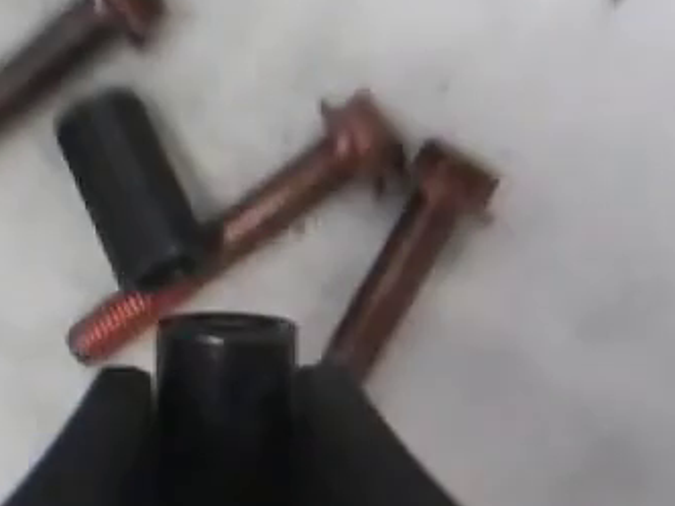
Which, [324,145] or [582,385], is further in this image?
[582,385]

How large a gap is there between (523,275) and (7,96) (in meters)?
0.096

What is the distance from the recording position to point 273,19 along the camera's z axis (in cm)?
16.7

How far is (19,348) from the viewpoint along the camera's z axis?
0.180m

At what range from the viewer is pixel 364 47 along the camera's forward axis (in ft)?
0.558

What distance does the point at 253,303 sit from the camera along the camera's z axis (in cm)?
18.1

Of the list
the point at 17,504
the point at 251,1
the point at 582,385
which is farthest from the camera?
the point at 582,385

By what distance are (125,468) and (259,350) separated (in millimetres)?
21

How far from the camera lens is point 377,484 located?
9.2 centimetres

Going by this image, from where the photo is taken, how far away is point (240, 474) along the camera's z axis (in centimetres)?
10.8

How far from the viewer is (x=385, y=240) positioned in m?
0.179

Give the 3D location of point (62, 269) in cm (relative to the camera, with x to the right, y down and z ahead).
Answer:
(-5.0, 0.3, 17.7)

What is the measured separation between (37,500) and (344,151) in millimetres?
95

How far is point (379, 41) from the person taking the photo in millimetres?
170

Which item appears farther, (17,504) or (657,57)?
(657,57)

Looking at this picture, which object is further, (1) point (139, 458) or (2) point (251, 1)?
(2) point (251, 1)

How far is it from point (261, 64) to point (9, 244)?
0.184 ft

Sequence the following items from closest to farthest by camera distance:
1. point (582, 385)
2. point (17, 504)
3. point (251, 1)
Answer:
point (17, 504)
point (251, 1)
point (582, 385)

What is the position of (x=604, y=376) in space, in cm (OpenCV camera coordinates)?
(4.8, 2.2, 18.9)

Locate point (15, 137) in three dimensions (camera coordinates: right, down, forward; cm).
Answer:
(-5.7, -2.0, 17.0)

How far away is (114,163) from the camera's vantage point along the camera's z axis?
0.510 ft
